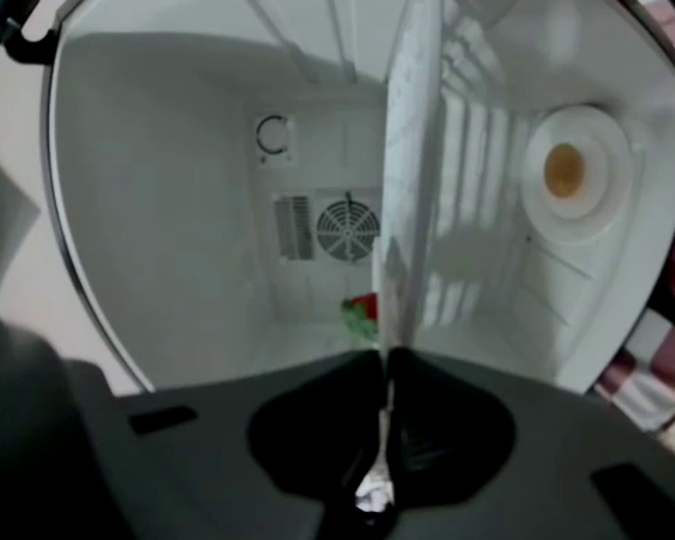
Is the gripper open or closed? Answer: The gripper looks closed, or nearly so, with its two black fingers close together.
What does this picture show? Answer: It shows a black gripper reaching toward the white interior of a container that looks like a small fridge, split by a white panel.
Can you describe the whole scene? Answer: A black gripper is in front of a white compartment that looks like the inside of a small fridge, with a white panel dividing it. On the left side there is a round vent grille and a small red and green object, and on the right side there is a round white dish with something tan in its middle. Part of a checkered cloth shows at the right edge.
At what distance from the camera does the surface at (x=574, y=210) appear in cm? Answer: 12cm.
